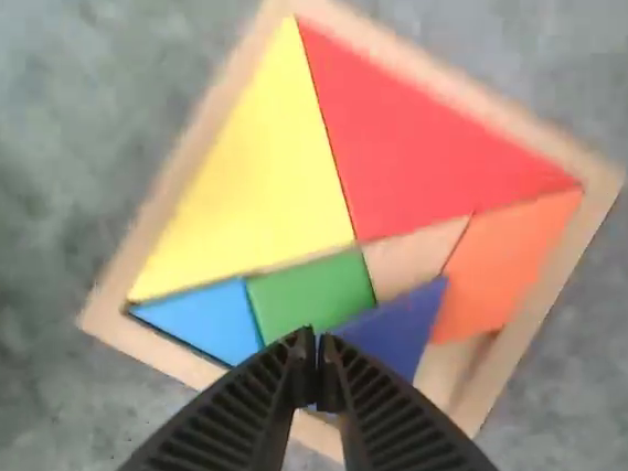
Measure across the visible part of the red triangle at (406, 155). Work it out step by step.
Physical span ≈ 4.5 cm
Edges: (359, 238), (437, 102)
Span in the image = √((437 - 359)² + (238 - 102)²) = 157 px
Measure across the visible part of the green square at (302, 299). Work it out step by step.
Physical span ≈ 3.5 cm
Edges: (255, 313), (369, 281)
Span in the image = √((369 - 255)² + (313 - 281)²) = 118 px
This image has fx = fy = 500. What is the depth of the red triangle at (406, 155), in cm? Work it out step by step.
Distance from the camera = focal length · physical span / span in the image = 500 · 4.5 / 157 = 14.3 cm
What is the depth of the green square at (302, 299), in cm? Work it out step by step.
Distance from the camera = focal length · physical span / span in the image = 500 · 3.5 / 118 = 14.8 cm
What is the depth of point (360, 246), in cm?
14.8
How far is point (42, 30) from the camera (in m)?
0.15
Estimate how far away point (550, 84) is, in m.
0.15
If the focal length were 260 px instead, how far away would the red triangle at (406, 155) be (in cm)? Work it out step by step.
Distance from the camera = focal length · physical span / span in the image = 260 · 4.5 / 157 = 7.5 cm
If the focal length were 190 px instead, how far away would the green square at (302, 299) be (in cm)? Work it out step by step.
Distance from the camera = focal length · physical span / span in the image = 190 · 3.5 / 118 = 5.6 cm
